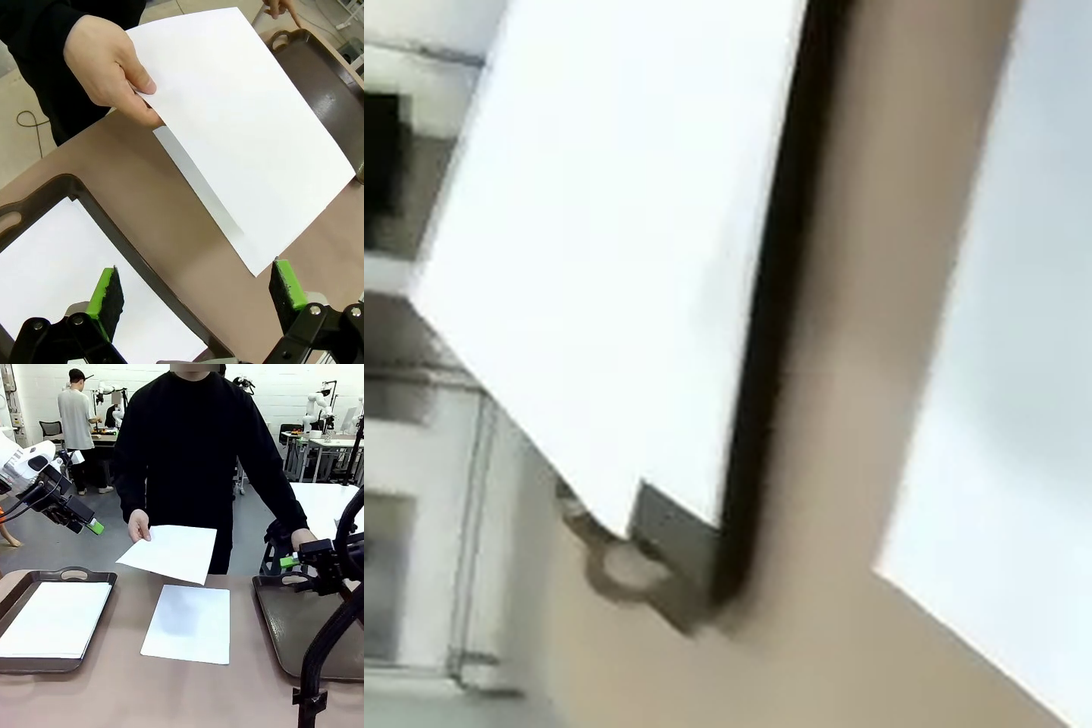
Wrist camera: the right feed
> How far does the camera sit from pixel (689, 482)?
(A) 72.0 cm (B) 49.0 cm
A
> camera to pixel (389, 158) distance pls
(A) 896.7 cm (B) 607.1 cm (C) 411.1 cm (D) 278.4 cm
C
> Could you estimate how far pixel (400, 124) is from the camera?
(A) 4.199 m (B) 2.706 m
A
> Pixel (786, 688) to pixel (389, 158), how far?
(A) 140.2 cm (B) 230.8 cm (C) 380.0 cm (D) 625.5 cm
C
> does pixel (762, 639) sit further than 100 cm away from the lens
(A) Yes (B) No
B
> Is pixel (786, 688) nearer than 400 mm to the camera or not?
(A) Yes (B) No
B
